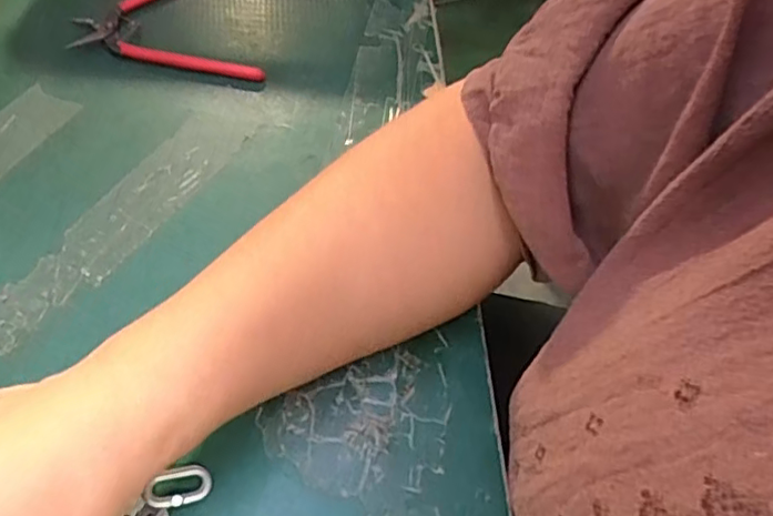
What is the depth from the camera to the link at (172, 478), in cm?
25.6
